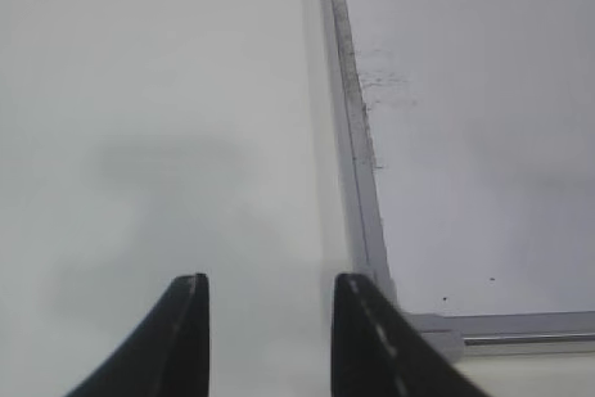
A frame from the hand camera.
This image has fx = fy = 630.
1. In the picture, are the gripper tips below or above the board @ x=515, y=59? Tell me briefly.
In the picture, the gripper tips are below the board @ x=515, y=59.
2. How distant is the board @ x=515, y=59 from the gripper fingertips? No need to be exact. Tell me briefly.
The distance separating the board @ x=515, y=59 from the fingertips is 0.37 metres.
